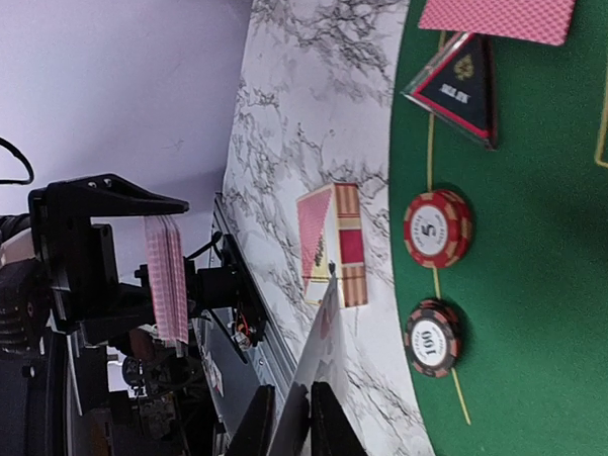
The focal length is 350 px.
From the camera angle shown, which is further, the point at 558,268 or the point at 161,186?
the point at 161,186

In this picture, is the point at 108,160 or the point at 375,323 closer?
the point at 375,323

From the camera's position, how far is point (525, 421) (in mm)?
126

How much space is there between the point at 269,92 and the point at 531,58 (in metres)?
0.33

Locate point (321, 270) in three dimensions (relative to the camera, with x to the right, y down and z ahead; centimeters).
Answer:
(1.3, 3.3, 26.6)

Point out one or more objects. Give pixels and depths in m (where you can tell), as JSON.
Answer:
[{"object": "triangular marker", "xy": [460, 83], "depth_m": 0.156}, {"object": "card box", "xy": [334, 244], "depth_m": 0.248}, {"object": "single card", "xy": [314, 372]}, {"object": "deck", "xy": [167, 277], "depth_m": 0.166}]

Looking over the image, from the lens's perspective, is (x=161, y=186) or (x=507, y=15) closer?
(x=507, y=15)

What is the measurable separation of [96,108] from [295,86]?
361mm

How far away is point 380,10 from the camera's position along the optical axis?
0.21 meters

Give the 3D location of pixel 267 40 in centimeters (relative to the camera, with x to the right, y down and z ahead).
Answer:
(-4.5, -24.1, 40.4)

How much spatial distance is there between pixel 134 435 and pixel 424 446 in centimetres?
355.5

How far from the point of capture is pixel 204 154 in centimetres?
61.6

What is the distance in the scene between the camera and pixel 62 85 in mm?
427

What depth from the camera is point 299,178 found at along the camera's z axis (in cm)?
33.9

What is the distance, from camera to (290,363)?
14.82 inches

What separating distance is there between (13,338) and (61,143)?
496 mm

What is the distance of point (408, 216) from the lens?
19.1 centimetres

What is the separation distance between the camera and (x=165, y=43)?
0.47m
